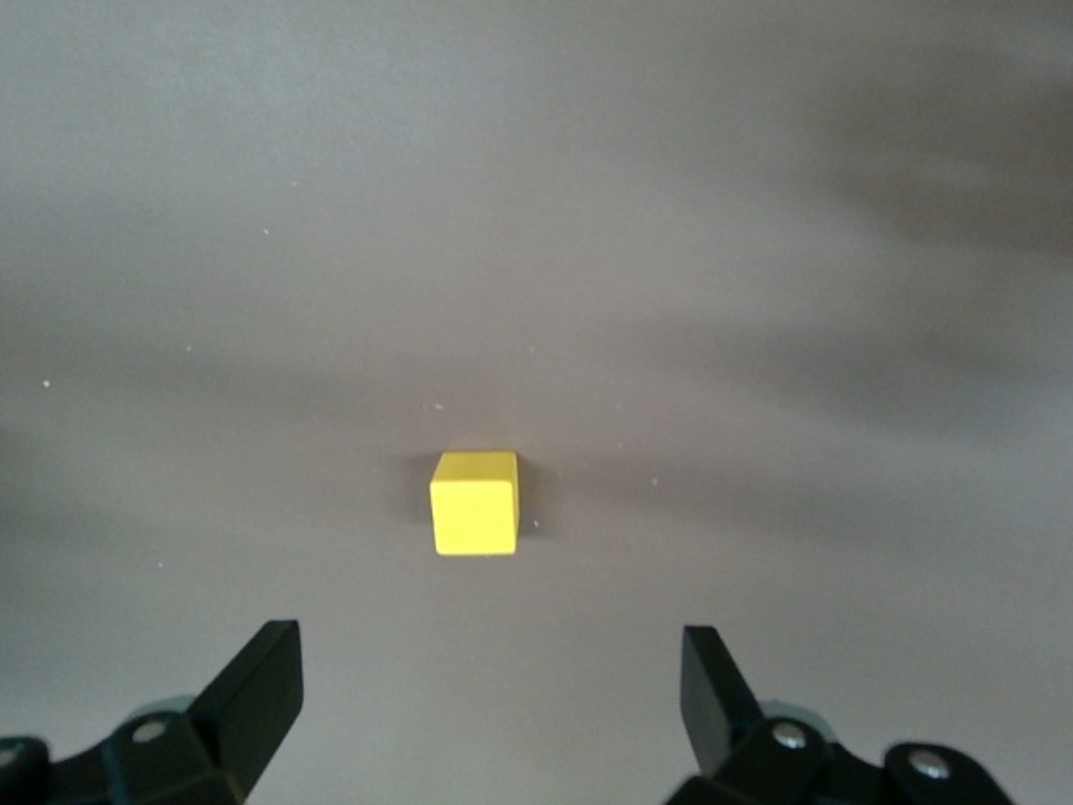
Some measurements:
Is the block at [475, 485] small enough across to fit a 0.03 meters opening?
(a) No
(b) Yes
a

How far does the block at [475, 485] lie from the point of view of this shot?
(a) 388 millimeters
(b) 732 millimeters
a

